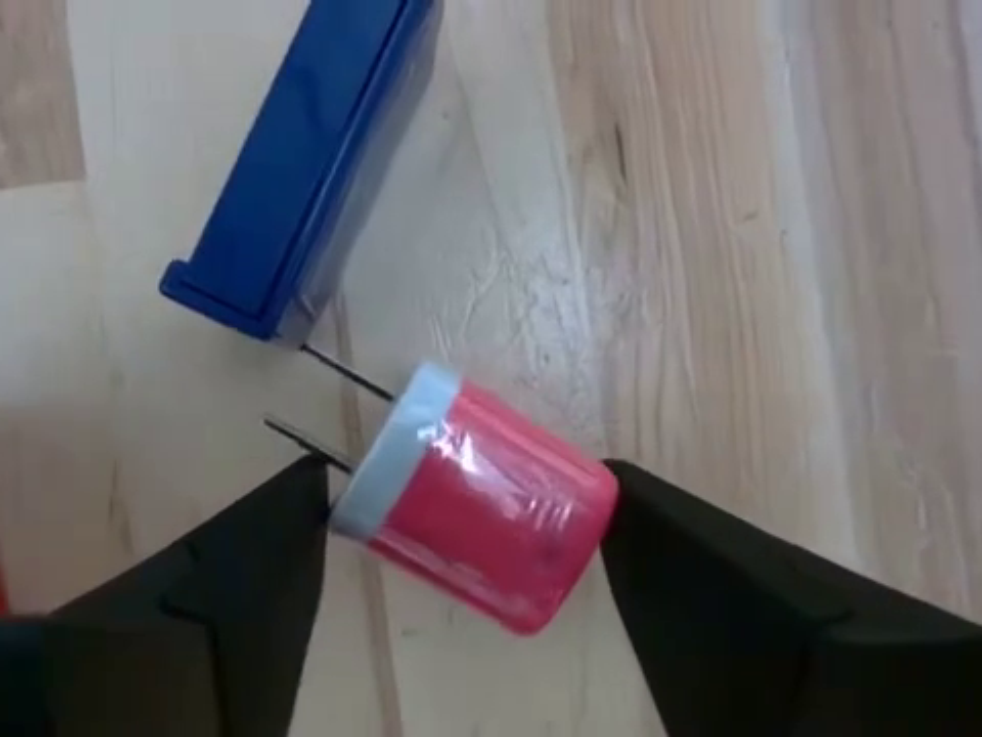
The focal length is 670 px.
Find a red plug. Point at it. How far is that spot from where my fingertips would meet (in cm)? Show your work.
Where the fingertips would meet: at (466, 485), depth ≈ 10.9 cm
Red plug: at (477, 498), depth ≈ 8.5 cm
Forward = object depth - fingertip depth = 8.5 - 10.9 = -2.4 cm
Right of the fingertips ≈ -0.1 cm
Down from the fingertips ≈ -0.2 cm
Distance = √(forward² + right² + down²) = √((-2.4)² + (-0.1)² + (-0.2)²) = 2.4 cm
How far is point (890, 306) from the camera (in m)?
0.122
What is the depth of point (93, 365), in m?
0.119
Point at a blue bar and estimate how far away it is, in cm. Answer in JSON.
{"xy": [314, 170], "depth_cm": 8.7}
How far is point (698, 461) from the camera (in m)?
0.121
